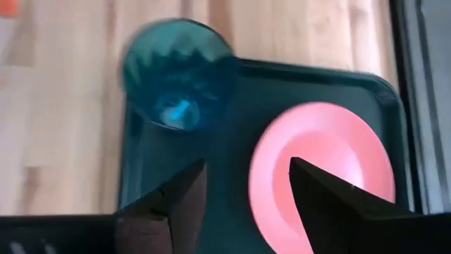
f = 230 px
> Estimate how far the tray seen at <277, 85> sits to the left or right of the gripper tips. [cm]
Approximately 6.5 centimetres to the right.
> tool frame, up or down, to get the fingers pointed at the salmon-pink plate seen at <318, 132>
It's down in the gripper's frame.
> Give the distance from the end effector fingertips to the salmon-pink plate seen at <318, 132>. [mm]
291 millimetres.
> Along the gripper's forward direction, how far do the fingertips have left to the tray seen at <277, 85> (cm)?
27.2 centimetres in the pointing direction.
